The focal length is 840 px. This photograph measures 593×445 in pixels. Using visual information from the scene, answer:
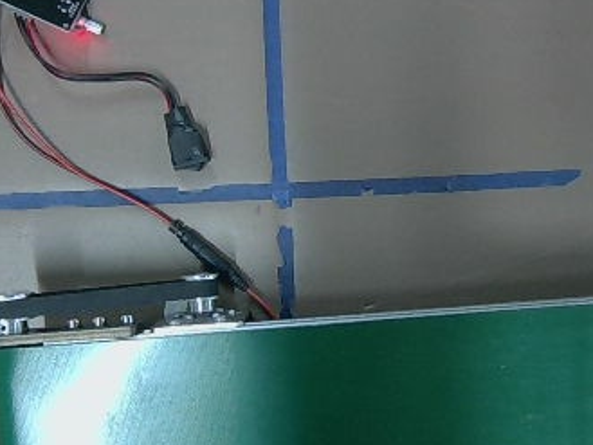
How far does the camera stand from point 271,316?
513 mm

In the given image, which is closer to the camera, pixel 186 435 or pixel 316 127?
pixel 186 435

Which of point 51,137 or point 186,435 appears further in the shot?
point 51,137

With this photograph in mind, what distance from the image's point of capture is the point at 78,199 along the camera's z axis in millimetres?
511

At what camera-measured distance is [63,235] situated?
0.512 m

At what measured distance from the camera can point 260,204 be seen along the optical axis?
514 millimetres

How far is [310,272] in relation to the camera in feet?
1.692

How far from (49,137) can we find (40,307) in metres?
0.116

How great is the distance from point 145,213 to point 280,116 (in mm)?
102

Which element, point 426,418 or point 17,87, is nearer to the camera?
point 426,418

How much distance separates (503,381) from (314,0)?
0.250m

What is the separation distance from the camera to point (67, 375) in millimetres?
440

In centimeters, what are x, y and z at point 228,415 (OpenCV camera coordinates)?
(-3.6, 10.2, 44.2)

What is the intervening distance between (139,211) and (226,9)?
13.3 cm

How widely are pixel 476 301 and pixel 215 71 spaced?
21.5 centimetres

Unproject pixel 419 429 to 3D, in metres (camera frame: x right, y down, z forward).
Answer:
(0.066, 0.111, 0.443)

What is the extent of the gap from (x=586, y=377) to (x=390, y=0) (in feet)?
0.818

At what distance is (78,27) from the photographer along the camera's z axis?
507 millimetres

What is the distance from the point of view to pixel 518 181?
0.517 metres

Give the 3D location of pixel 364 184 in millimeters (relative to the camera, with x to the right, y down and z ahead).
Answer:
(42, -23, 514)

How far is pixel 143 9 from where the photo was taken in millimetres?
509
